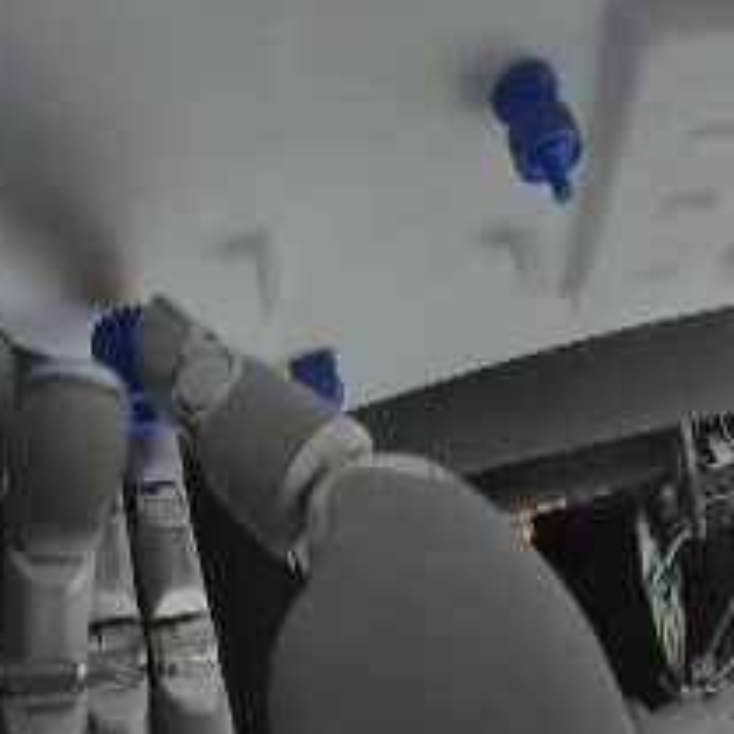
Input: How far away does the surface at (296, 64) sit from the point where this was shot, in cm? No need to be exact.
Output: 8 centimeters
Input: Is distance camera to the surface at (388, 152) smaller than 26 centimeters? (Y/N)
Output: Y
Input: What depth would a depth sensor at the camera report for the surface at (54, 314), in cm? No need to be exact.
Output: 11 centimeters
